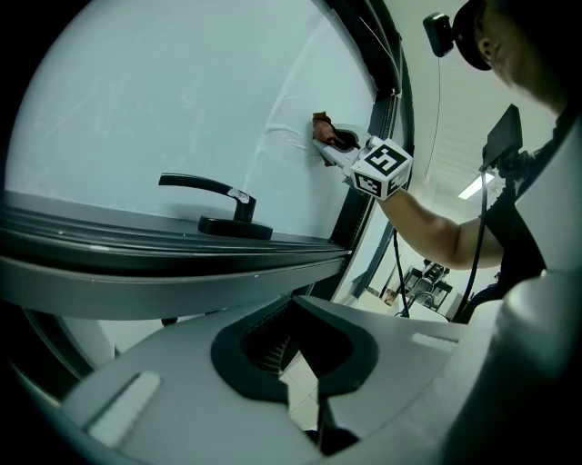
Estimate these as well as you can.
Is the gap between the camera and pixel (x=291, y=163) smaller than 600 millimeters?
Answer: Yes
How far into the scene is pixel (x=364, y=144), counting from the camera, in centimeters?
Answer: 22.7 centimeters
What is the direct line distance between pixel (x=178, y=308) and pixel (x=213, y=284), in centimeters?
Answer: 5.7 centimeters
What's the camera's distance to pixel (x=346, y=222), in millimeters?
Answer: 503 millimeters
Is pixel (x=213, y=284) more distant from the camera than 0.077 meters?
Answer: Yes
